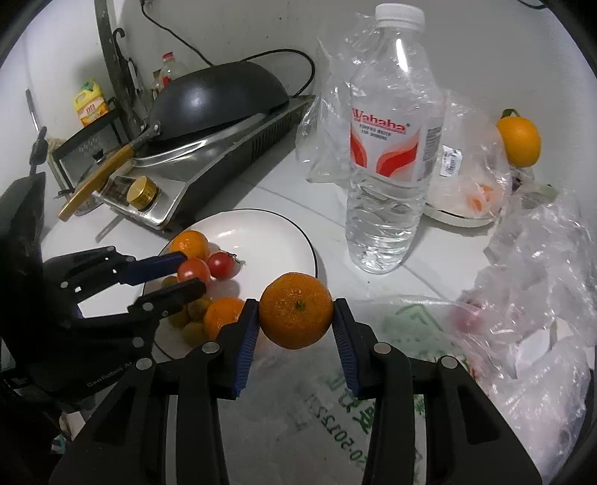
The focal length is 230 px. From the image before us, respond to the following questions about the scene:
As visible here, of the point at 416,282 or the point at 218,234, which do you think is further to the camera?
the point at 218,234

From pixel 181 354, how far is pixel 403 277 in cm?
21.7

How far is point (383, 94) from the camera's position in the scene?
0.106m

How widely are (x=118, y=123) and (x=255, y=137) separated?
95.7 centimetres

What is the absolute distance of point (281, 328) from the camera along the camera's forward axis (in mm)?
102

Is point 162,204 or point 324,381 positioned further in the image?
point 162,204

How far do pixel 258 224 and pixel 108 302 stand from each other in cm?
23.7

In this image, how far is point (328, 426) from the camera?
5.10 inches

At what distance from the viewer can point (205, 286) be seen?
0.519 feet

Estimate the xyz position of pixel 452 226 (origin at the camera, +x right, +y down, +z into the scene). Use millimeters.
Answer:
(201, -22, 243)

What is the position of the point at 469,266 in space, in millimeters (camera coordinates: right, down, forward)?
(197, 26, 204)

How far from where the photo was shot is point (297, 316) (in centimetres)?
10.1

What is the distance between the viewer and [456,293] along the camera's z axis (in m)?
0.187

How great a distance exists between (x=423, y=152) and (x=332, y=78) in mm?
172

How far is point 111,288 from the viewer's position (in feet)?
0.795

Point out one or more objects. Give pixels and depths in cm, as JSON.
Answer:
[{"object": "plate", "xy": [269, 231], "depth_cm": 24.1}, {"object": "mandarin", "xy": [296, 315], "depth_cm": 10.1}, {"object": "printed plastic bag", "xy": [335, 416], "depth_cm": 13.5}]

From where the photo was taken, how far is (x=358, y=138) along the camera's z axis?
13.9 cm

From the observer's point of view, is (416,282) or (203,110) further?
(203,110)
